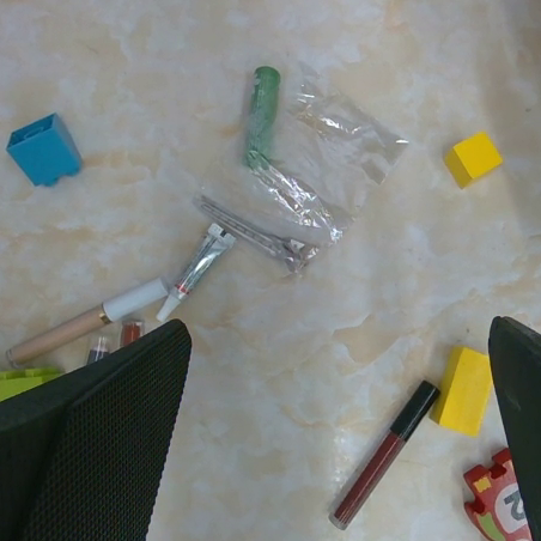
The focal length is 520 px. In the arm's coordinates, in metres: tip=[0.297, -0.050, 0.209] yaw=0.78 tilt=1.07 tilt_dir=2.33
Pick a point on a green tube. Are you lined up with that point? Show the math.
Green tube: at (265, 77)
Going straight down, the gripper lands at: (324, 352)
Error right in the picture: about -0.043 m
Error up in the picture: about 0.180 m
Picture right, in the arm's axes = (cos(yaw), sin(yaw)) = (cos(0.78), sin(0.78)) = (0.711, 0.703)
Picture up, in the arm's axes = (-sin(yaw), cos(yaw)) = (-0.703, 0.711)
Move = error right * picture right + error up * picture up = -0.043 * (0.711, 0.703) + 0.180 * (-0.703, 0.711) = (-0.157, 0.098) m
New position = tip + move = (0.297, -0.050) + (-0.157, 0.098) = (0.140, 0.048) m
Distance to move = sqrt((-0.157)^2 + 0.098^2) = 0.185 m
Lined up (within 0.02 m)? 0.185 >= 0.02, so no
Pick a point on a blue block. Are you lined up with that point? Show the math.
Blue block: at (43, 150)
Going straight down, the gripper lands at: (324, 352)
Error right in the picture: about -0.178 m
Error up in the picture: about 0.121 m
Picture right, in the arm's axes = (cos(yaw), sin(yaw)) = (cos(0.78), sin(0.78)) = (0.711, 0.703)
Picture up, in the arm's axes = (-sin(yaw), cos(yaw)) = (-0.703, 0.711)
Move = error right * picture right + error up * picture up = -0.178 * (0.711, 0.703) + 0.121 * (-0.703, 0.711) = (-0.212, -0.039) m
New position = tip + move = (0.297, -0.050) + (-0.212, -0.039) = (0.085, -0.089) m
Distance to move = sqrt((-0.212)^2 + (-0.039)^2) = 0.216 m
Lined up (within 0.02 m)? 0.216 >= 0.02, so no
